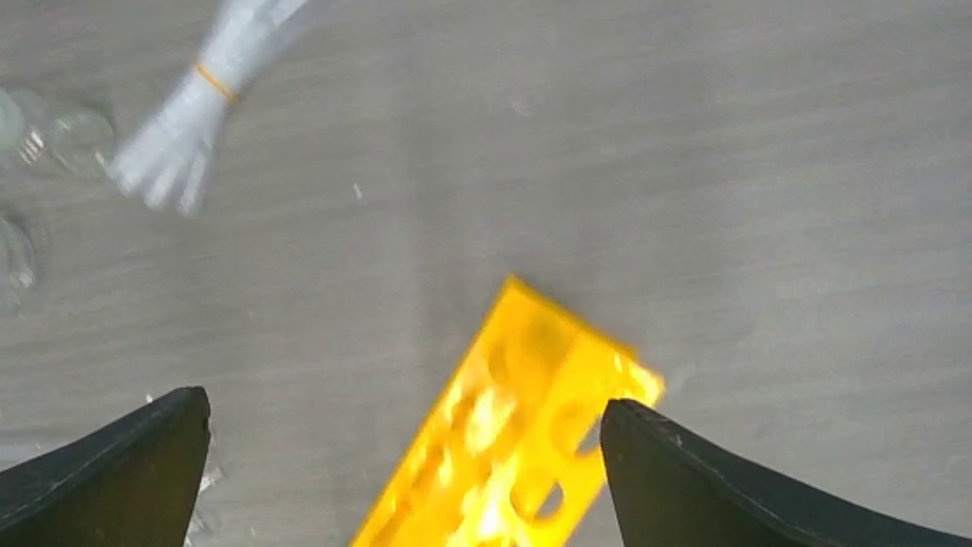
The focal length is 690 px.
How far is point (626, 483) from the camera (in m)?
0.131
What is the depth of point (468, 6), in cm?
35.6
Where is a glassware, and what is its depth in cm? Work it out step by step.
Pixel: (28, 132)
Edges: (5, 167), (28, 91)
Size in the image = sqrt((28 - 5)**2 + (167 - 91)**2) = 79 px
Actual size ~ 3.9 cm
Distance from the camera = focal length * actual size / size in the image = 690 * 3.9 / 79 = 34.1 cm
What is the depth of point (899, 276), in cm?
33.2
